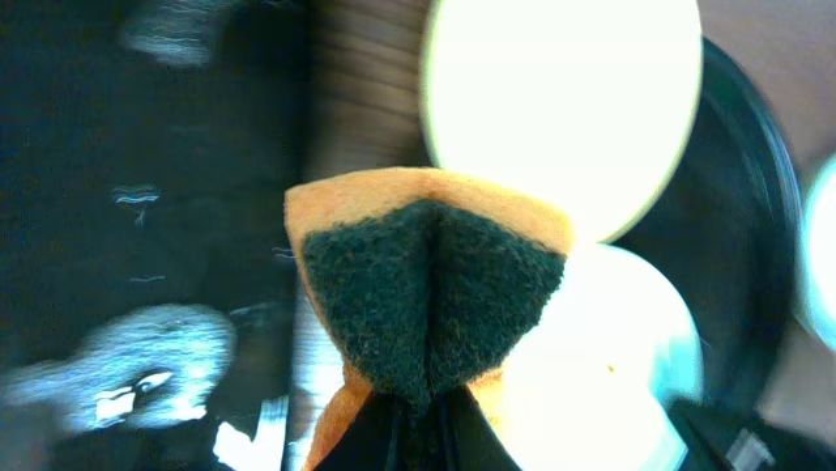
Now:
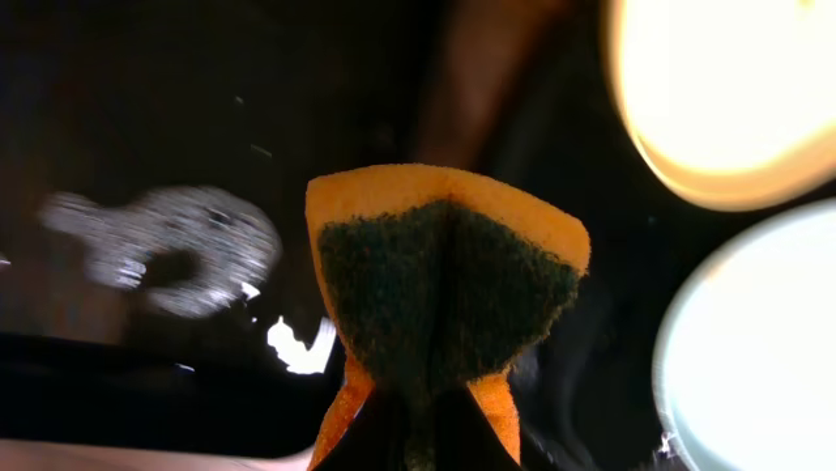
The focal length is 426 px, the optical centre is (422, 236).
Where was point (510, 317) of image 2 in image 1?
on the gripper
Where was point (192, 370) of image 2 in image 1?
out of view
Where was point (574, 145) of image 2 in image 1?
hidden
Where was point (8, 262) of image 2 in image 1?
out of view
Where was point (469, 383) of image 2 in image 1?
on the gripper
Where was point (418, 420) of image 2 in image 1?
on the gripper
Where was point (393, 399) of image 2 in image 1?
on the gripper
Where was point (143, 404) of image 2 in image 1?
out of view
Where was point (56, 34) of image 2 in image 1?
out of view
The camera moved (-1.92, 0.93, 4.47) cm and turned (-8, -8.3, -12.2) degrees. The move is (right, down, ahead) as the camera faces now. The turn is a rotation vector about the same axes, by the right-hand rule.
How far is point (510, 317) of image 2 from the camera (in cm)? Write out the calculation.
In image 1: it moves with the camera, so can't triangulate
Depth by eye ≈ 7.7 cm
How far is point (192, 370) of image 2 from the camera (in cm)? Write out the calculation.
In image 1: out of view, so can't triangulate
Depth by eye ≈ 19.2 cm
